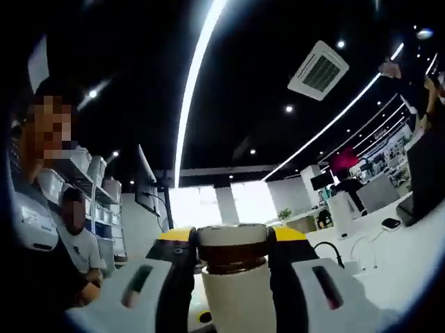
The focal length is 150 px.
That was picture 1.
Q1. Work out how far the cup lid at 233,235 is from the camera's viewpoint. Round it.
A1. 9 centimetres

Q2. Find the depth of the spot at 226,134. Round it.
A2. 328 centimetres

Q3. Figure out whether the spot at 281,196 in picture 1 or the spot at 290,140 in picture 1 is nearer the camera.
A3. the spot at 290,140 in picture 1

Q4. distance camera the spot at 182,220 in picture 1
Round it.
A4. 416 centimetres

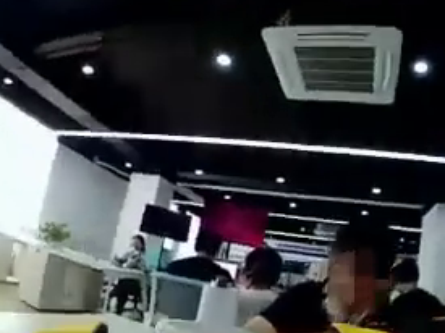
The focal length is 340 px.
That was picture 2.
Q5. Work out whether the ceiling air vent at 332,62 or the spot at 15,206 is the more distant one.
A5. the spot at 15,206

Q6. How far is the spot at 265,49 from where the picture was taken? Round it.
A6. 295 centimetres

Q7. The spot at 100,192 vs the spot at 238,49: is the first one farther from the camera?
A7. yes

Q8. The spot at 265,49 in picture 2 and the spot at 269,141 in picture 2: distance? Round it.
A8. 184 centimetres

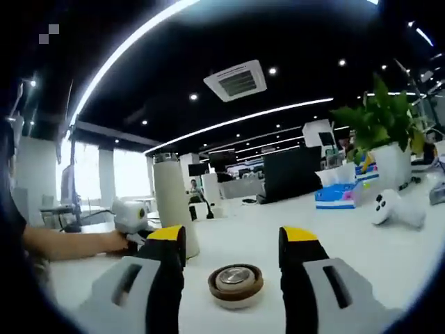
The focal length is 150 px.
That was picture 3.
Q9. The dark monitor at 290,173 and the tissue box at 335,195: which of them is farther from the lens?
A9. the dark monitor

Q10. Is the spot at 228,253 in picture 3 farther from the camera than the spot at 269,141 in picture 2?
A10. no

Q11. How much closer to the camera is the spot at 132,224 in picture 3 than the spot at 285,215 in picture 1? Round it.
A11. 359 centimetres

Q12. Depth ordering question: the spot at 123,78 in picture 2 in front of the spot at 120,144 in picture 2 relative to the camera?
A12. yes

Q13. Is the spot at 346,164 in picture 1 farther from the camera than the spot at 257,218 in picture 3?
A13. yes

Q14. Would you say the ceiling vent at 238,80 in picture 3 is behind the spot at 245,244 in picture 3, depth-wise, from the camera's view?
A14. yes

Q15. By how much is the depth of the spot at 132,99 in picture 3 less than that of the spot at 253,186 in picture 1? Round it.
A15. 333 centimetres

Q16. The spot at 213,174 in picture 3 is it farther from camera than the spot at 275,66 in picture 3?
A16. no

